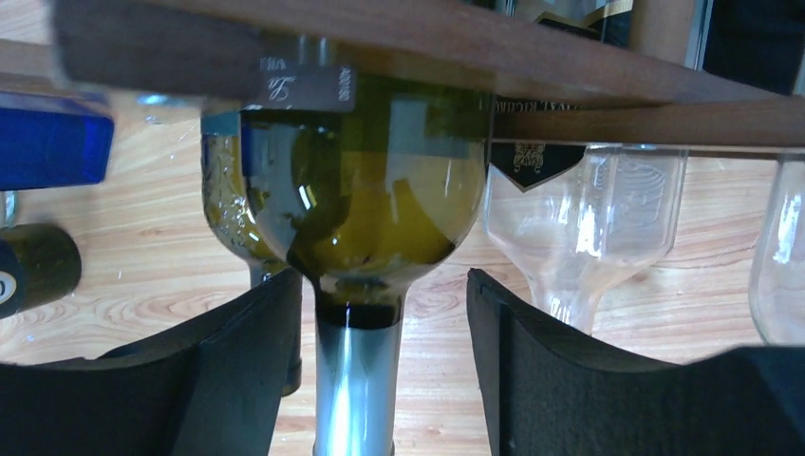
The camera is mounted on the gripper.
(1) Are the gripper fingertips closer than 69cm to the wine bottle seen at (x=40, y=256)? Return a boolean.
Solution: true
